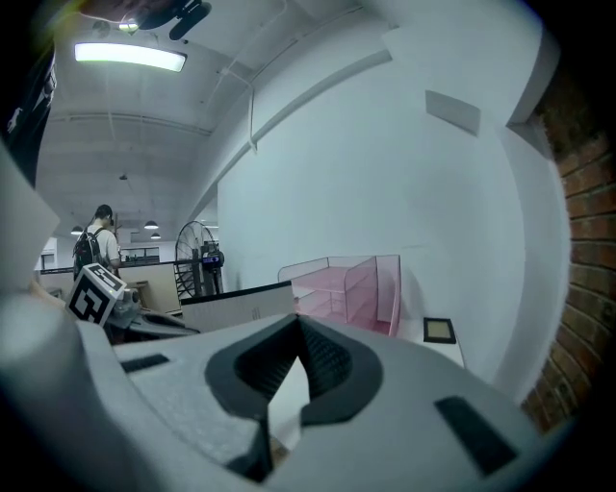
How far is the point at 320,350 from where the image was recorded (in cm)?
7.6

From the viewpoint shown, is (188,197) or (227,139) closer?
(227,139)

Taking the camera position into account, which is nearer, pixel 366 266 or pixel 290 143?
pixel 366 266

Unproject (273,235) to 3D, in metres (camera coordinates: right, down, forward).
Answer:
(-0.210, -0.067, 1.004)

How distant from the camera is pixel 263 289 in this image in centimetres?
23.5

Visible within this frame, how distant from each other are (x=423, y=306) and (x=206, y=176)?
2892mm

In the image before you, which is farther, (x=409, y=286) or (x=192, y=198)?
(x=192, y=198)

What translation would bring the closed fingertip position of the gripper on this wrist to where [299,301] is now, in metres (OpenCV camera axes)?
(-0.008, 0.150, 0.400)

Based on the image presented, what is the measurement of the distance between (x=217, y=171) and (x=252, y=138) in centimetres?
89.8

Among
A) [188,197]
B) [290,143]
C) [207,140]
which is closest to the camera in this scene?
[290,143]

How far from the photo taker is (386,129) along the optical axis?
498mm

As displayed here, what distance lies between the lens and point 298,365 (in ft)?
1.146

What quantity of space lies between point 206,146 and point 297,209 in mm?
2706

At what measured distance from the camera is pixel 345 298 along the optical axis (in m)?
0.300

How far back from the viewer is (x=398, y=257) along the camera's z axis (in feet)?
1.551

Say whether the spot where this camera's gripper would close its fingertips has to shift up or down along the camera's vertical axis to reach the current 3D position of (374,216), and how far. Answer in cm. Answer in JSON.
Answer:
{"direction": "up", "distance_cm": 17.6}

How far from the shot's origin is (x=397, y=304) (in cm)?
41.7

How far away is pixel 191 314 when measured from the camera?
0.173 m

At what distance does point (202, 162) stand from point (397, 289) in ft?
10.836

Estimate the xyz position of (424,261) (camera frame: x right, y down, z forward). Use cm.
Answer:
(46.0, 6.2, 45.8)

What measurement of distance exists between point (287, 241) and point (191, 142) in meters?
3.109

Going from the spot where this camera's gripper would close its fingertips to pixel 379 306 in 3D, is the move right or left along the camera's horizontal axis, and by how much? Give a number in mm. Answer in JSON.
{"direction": "right", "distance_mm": 319}

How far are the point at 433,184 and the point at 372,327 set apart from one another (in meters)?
0.591

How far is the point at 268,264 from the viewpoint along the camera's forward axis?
1066 millimetres

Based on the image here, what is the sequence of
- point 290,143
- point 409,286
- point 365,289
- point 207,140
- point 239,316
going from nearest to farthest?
1. point 239,316
2. point 365,289
3. point 409,286
4. point 290,143
5. point 207,140

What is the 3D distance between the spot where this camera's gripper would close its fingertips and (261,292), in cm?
14.4

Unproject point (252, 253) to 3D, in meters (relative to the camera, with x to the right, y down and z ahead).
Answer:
(-0.436, 0.066, 1.198)
